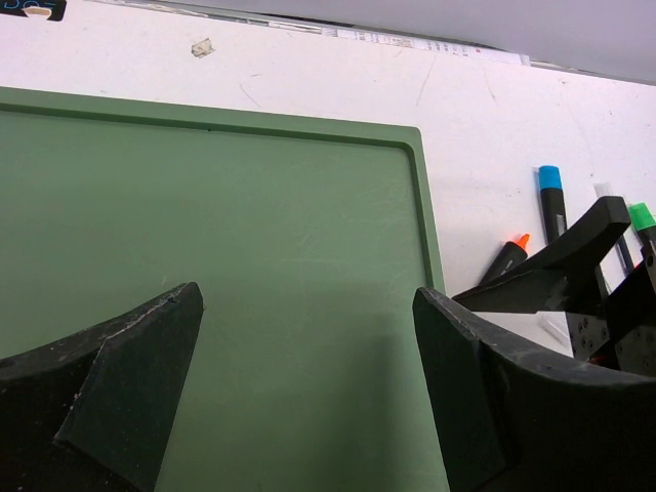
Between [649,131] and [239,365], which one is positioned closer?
[239,365]

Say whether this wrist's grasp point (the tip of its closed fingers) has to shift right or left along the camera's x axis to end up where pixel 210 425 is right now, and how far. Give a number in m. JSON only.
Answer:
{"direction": "left", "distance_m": 0.033}

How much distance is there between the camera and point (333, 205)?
179 millimetres

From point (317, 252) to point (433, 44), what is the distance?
0.517 meters

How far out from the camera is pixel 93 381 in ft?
0.272

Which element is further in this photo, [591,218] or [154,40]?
[154,40]

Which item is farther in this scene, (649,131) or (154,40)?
(649,131)

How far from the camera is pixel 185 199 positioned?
0.168m

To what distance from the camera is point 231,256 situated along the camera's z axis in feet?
0.532

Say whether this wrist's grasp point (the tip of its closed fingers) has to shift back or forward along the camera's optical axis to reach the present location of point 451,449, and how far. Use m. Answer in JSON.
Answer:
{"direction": "back", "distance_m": 0.042}

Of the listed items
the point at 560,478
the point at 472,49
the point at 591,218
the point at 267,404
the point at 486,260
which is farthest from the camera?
the point at 472,49

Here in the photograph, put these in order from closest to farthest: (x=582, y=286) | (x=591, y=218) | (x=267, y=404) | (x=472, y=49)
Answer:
(x=267, y=404)
(x=591, y=218)
(x=582, y=286)
(x=472, y=49)

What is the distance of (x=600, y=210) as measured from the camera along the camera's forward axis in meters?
0.211

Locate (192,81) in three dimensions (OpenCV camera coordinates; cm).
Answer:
(-14.4, -19.0, 45.0)

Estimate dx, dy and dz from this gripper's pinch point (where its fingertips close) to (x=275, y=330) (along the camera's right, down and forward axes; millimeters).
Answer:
(-12, 14, 5)

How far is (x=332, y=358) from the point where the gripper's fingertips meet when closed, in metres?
0.028

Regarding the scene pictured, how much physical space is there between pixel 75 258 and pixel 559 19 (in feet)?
2.225

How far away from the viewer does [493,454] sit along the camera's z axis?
0.266 ft

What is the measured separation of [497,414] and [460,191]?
42.4 cm

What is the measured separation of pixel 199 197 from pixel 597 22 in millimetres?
668

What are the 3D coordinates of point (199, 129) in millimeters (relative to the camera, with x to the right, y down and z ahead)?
(-55, -54, 181)

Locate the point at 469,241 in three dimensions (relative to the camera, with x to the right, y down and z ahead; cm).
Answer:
(16.7, -0.9, 44.7)

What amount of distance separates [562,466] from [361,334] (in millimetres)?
100

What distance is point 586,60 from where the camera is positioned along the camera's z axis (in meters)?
0.625

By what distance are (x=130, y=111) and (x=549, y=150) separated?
0.526 m

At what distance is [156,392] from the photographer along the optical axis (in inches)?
4.44

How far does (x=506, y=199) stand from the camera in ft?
1.575
